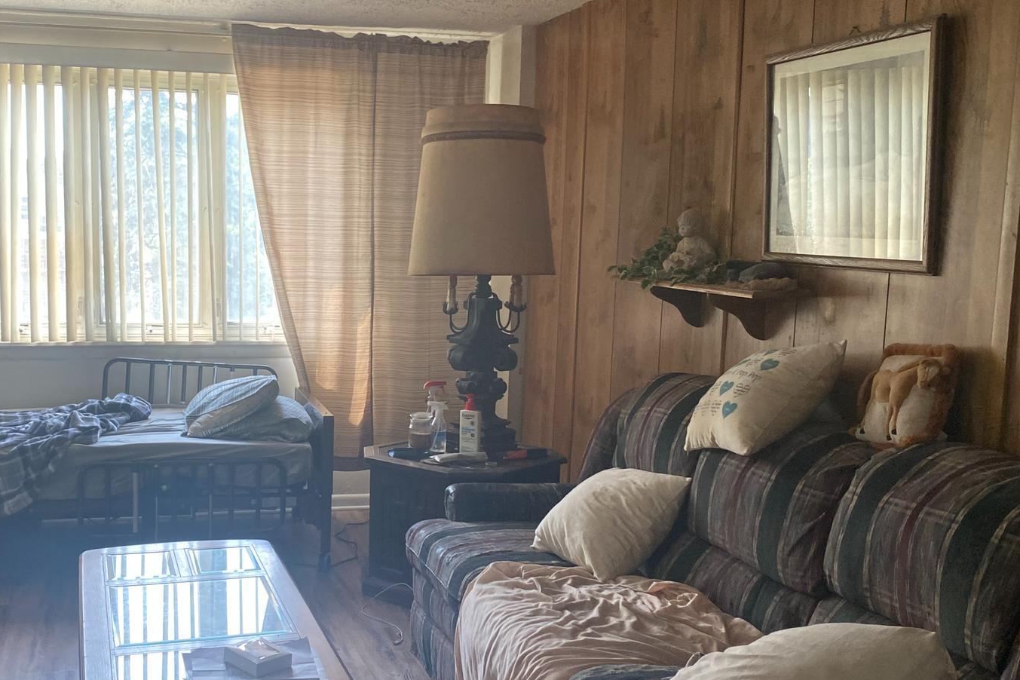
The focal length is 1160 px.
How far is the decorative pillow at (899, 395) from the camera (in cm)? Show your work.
Endpoints: (858, 395), (953, 395)
True size ~ 23.5 cm
Size in the image = 953 - 858 = 95 px
Depth = focal length * true size / size in the image = 1160 * 23.5 / 95 = 286.9 cm
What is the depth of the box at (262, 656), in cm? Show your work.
Endpoints: (223, 659), (292, 659)
True size ~ 15.8 cm
Size in the image = 292 - 223 = 69 px
Depth = focal length * true size / size in the image = 1160 * 15.8 / 69 = 265.6 cm
